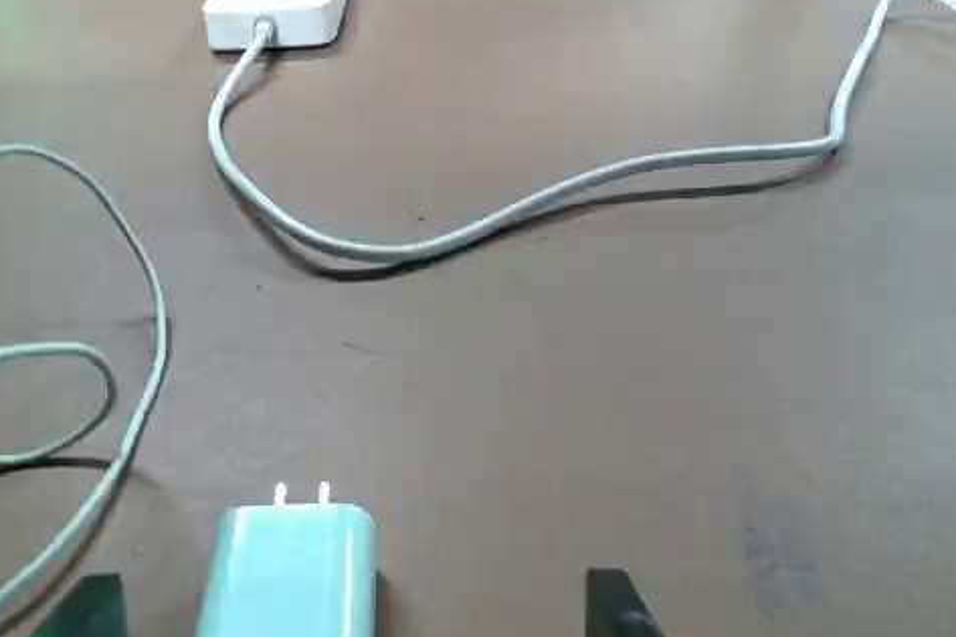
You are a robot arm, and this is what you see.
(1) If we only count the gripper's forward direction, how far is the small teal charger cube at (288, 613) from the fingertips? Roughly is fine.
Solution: about 1 inch
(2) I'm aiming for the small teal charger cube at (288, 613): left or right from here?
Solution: left
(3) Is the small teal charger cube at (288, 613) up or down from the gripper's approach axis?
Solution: down
